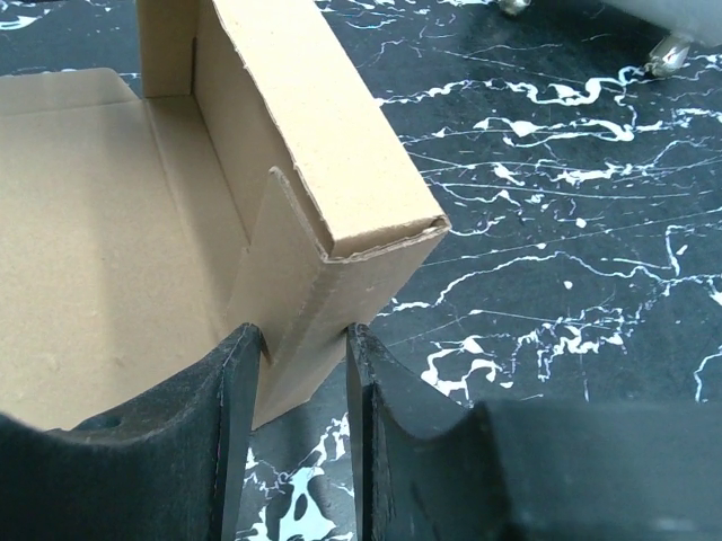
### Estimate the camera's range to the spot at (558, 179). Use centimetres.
The range from the camera to the spot at (558, 179) is 32.1 cm.

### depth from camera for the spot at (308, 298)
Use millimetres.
Measured from the camera, the spot at (308, 298) is 119 mm away.

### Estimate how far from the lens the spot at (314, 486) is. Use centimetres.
From the lens, the spot at (314, 486) is about 19.9 cm away.

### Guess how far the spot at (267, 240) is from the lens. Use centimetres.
Seen from the camera, the spot at (267, 240) lies at a depth of 13.3 cm.

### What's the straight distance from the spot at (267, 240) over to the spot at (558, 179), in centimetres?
The distance of the spot at (267, 240) from the spot at (558, 179) is about 24.7 cm.

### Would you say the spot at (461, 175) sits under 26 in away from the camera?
Yes.

